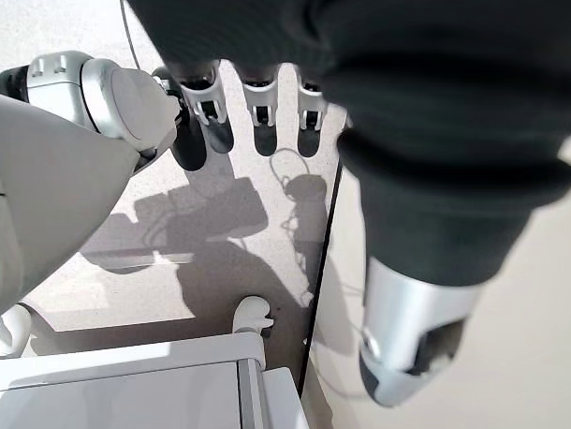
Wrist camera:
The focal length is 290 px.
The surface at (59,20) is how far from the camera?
51.9 cm
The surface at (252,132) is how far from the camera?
64.5 cm
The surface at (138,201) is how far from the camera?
65.4 cm
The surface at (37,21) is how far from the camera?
51.3 cm
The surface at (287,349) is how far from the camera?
83.1 cm
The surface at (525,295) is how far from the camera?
28.6 cm
